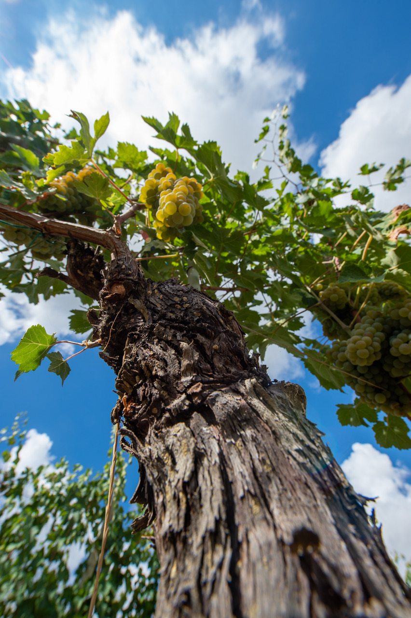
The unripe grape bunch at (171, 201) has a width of 3.9 in.
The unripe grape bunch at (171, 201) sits 17.2 in from the camera.
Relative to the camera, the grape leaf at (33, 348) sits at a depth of 14.6 in.
